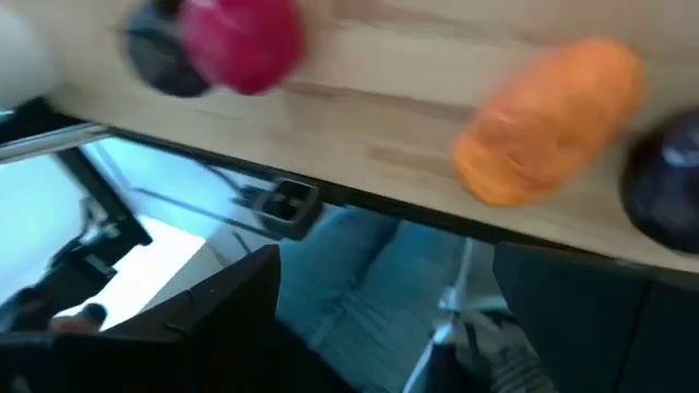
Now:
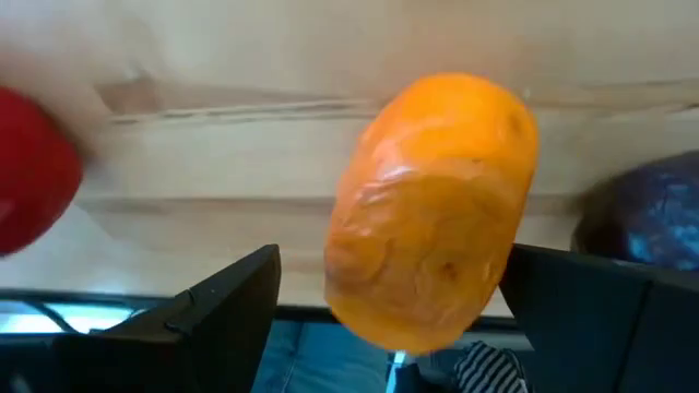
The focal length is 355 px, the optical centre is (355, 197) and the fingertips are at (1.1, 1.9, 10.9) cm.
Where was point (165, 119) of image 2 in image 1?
[368, 28]
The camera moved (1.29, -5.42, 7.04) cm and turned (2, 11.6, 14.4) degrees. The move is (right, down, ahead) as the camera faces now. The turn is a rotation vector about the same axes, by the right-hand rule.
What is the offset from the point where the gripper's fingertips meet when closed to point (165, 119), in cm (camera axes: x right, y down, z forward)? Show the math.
Same point in image 1: (368, 28)
Lens distortion: small
Corrected for the turn = (368, 28) rotated by (-2, -11.6, -14.4) degrees = (255, 50)
Parallax in x = 255 − 165 = 90 px
Pixels from centre = 255 − 355 = -100 px
Depth = (focal length × move right − pixels from centre × move ahead) ÷ parallax = (355 × 1.29 − (-100) × 7.04) ÷ 90 = (457.95 − (-704)) ÷ 90 = 1161.95 ÷ 90 = 12.9 cm
Right of the camera = (x − centre x) × depth ÷ focal length = (165 − 355) × 12.9 ÷ 355 = -6.9 cm
Down from the camera = (y − centre y) × depth ÷ focal length = (119 − 197) × 12.9 ÷ 355 = -2.8 cm
Offset = (right, down, depth) − fingertips = (-6.9, -2.8, 12.9) − (1.1, 1.9, 10.9) = (-8.0, -4.7, 2.0) cm
Is that point where the fingertips would close? no
